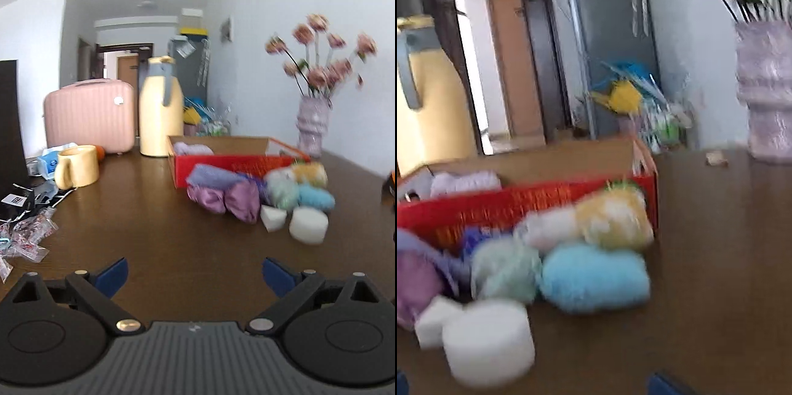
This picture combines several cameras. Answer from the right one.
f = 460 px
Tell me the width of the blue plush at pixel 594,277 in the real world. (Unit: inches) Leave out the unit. 3.4
